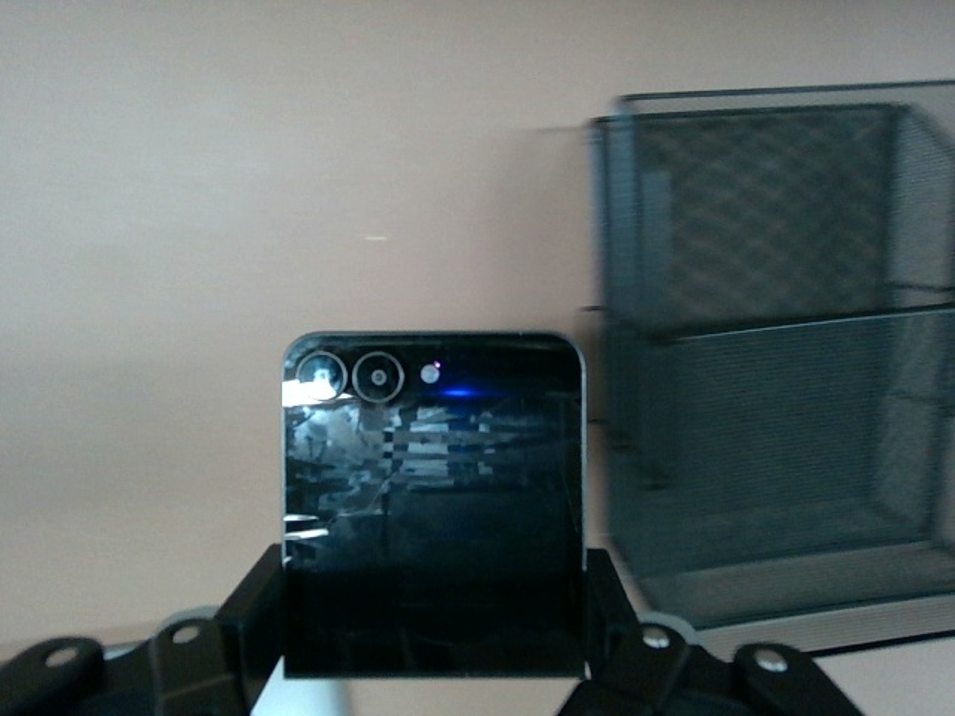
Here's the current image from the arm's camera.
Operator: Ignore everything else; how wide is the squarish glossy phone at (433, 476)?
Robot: Best guess: 7 cm.
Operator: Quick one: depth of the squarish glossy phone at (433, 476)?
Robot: Looks like 14 cm.
